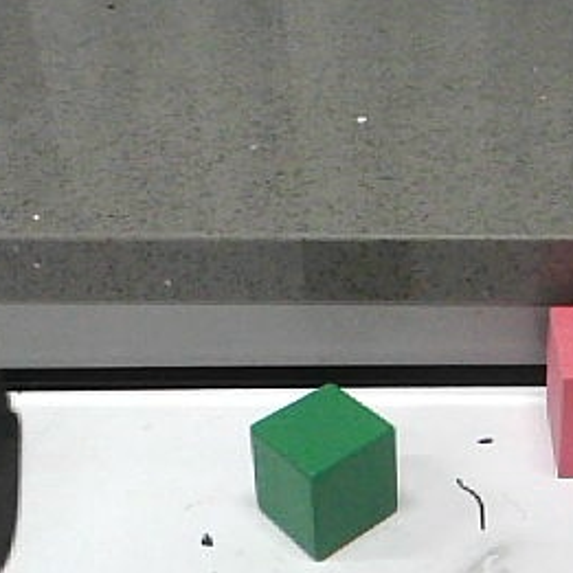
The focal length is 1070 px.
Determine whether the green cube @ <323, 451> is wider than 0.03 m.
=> yes
